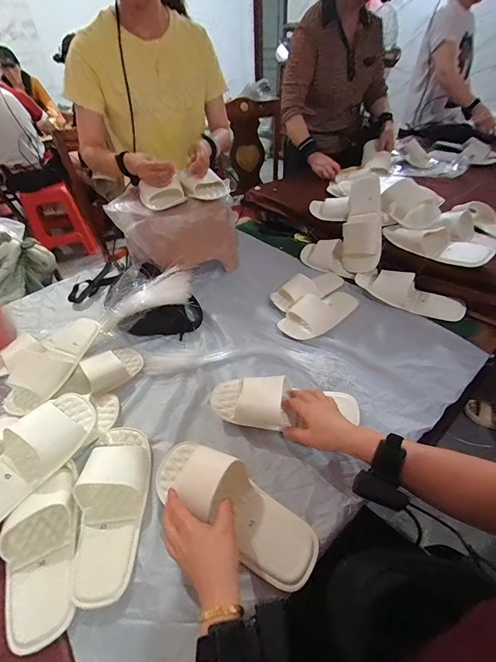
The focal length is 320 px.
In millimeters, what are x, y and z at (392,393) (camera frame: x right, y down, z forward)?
(286, 124, 632)

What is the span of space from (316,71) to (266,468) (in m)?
1.322

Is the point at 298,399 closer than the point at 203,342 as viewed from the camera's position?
Yes

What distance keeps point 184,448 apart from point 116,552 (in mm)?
172

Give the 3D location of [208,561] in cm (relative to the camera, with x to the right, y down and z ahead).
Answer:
(-4.8, 27.8, 38.6)

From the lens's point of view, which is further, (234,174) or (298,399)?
(234,174)

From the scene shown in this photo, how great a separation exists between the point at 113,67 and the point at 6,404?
0.853 m

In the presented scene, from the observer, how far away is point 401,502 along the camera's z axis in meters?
0.446

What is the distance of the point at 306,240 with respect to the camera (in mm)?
1116

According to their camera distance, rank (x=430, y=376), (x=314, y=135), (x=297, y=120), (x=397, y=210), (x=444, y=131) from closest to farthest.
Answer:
(x=430, y=376) → (x=397, y=210) → (x=297, y=120) → (x=314, y=135) → (x=444, y=131)

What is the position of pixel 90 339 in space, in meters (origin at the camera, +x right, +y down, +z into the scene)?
(-0.345, 0.018, 0.700)

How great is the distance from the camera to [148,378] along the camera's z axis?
68.6cm

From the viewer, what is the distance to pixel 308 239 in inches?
43.75

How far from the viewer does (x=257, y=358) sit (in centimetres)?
71.2

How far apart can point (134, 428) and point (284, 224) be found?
878 millimetres

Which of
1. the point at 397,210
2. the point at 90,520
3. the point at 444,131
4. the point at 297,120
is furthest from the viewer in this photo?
the point at 444,131

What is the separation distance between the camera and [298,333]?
2.496ft

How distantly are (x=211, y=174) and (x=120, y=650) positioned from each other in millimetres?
973

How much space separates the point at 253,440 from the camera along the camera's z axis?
57.3 centimetres

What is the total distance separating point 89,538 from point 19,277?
3.402 ft

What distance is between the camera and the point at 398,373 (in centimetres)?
66.7

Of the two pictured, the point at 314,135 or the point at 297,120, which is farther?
the point at 314,135

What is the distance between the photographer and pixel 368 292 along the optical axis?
85.5 cm
